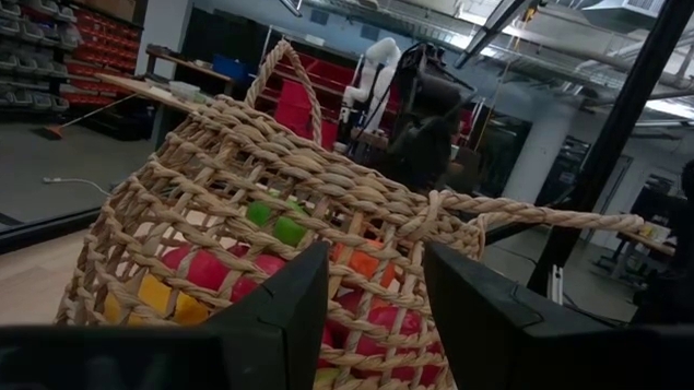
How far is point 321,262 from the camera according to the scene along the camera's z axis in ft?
0.289

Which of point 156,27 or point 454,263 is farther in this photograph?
point 156,27

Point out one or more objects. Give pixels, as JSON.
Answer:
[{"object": "basket", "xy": [216, 195]}]

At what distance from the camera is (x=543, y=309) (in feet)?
0.212

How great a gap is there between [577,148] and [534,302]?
546.6 cm

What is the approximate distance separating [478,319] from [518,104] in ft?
17.139

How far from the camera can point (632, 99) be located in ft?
1.939

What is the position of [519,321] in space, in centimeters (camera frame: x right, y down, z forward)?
(3.0, 2.2, 6.1)

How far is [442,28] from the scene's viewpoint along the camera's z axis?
419.5cm

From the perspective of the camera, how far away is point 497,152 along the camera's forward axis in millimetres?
4755

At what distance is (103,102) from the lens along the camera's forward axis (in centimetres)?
346.7

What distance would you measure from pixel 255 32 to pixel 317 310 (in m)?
4.638

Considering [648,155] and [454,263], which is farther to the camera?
[648,155]

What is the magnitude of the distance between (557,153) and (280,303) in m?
5.382

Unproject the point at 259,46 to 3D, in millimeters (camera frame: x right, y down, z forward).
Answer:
(-1024, -1745, 4159)

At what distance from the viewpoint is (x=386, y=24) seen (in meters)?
4.349

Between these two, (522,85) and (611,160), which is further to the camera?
(522,85)

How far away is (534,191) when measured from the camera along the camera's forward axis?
4.690 meters
